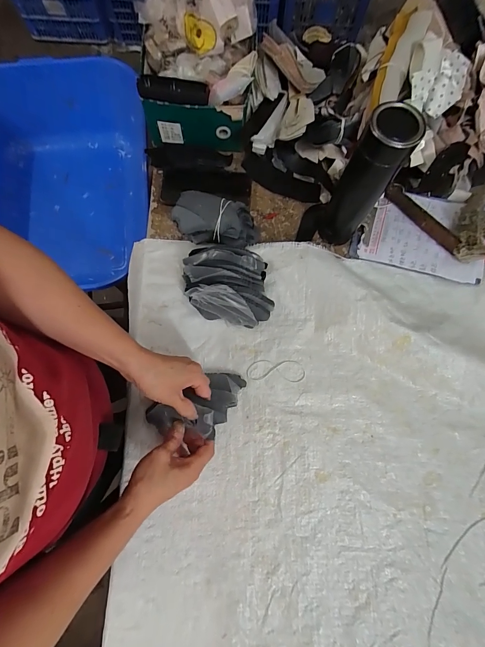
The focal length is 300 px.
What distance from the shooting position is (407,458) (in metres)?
0.467

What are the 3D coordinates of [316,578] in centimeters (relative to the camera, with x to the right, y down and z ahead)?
(10.4, 35.4, 42.5)

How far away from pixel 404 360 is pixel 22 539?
503 millimetres

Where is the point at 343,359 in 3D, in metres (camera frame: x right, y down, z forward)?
(0.166, 0.059, 0.502)

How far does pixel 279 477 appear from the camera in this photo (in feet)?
1.497

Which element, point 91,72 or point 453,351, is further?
point 91,72

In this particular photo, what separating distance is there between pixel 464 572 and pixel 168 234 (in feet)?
2.262

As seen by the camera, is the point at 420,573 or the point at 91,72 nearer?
the point at 420,573

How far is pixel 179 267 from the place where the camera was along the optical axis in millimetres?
523

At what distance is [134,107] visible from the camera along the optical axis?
804 mm

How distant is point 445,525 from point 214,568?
13.35 inches

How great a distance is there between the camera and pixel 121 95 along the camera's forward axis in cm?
79.4

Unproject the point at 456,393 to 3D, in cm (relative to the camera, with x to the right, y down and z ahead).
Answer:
(33.9, 11.1, 48.4)

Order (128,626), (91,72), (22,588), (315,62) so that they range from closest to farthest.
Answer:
1. (22,588)
2. (128,626)
3. (315,62)
4. (91,72)

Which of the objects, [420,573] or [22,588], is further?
[420,573]

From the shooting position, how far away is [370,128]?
35.0 cm

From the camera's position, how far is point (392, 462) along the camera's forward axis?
465 millimetres

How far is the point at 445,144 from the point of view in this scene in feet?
1.686

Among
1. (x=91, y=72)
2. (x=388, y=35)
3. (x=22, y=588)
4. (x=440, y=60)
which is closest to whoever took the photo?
(x=22, y=588)

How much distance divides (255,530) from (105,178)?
35.94 inches

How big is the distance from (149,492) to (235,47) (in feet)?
2.372

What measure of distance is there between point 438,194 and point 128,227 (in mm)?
714

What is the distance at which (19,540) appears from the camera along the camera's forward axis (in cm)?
19.8
